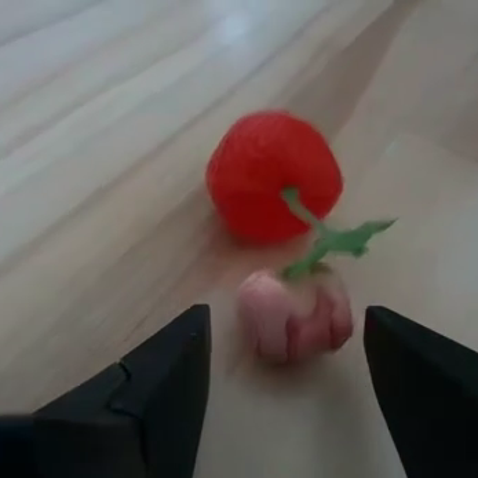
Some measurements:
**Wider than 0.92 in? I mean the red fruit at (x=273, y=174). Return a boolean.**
true

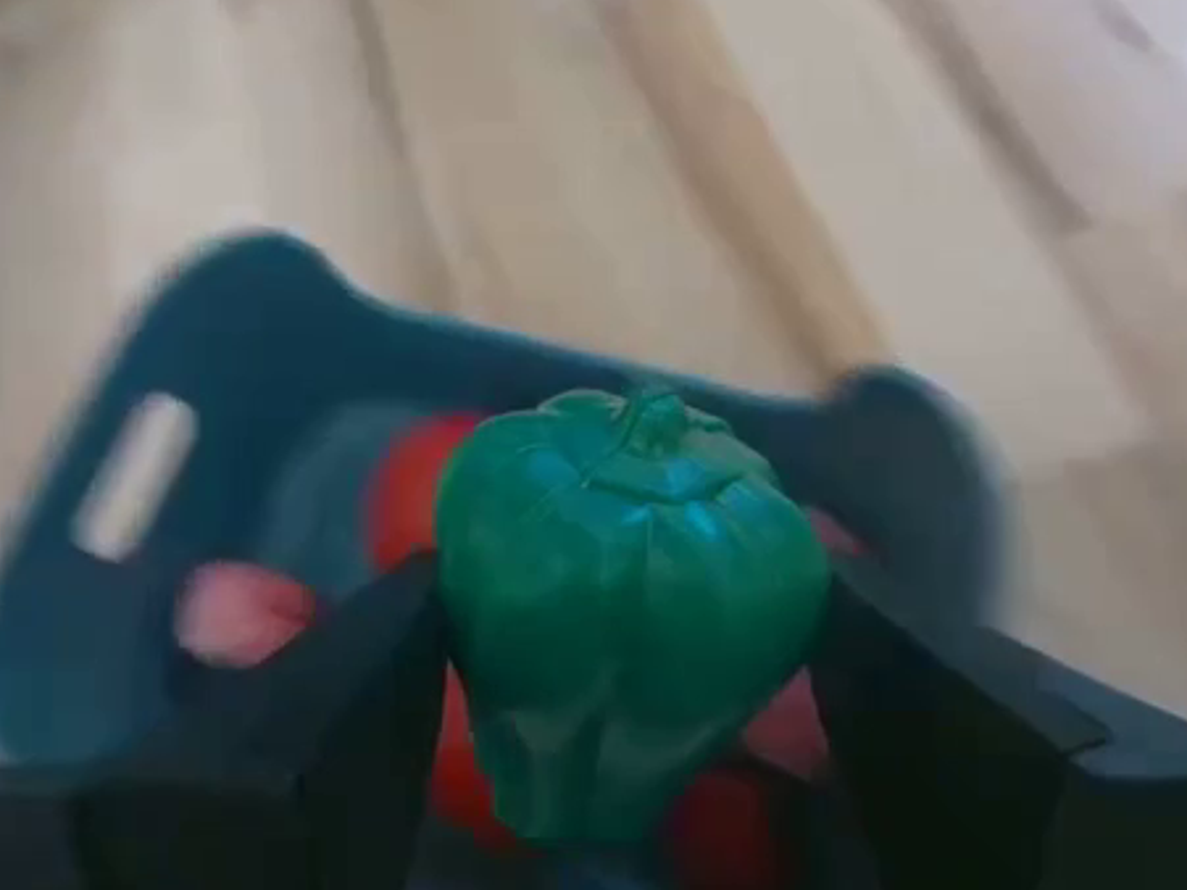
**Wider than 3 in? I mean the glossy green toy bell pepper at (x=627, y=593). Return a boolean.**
false

